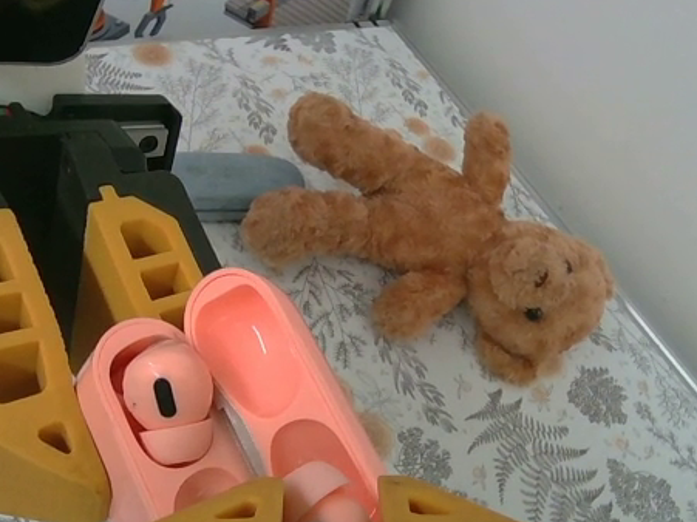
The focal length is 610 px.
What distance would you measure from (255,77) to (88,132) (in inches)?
22.25

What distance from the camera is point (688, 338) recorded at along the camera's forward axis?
63.8 cm

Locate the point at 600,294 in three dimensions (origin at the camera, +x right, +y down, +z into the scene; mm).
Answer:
(211, 28, 516)

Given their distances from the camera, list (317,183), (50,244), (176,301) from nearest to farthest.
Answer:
(176,301), (50,244), (317,183)

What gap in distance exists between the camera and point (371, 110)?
0.709 metres

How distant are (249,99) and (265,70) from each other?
59mm

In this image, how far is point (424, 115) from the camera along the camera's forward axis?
0.731 m

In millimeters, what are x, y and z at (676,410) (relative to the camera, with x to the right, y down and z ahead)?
(301, 137, 560)

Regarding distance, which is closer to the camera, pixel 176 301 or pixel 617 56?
pixel 176 301

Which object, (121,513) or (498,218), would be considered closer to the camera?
(121,513)

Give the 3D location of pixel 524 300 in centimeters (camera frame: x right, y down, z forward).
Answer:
(13.9, 3.1, 48.5)

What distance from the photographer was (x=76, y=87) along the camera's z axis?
0.158m

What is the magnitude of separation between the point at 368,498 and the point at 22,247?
8.4cm

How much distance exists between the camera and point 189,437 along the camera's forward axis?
0.105 meters

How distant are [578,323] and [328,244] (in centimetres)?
21.6

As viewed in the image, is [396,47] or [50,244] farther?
[396,47]

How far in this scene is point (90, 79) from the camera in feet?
2.006

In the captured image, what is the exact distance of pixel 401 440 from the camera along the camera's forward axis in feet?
1.526

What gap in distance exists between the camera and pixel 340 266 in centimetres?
55.3

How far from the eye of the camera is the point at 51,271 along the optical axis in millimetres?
161

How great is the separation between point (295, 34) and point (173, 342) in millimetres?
713

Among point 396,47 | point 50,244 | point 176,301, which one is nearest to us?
point 176,301
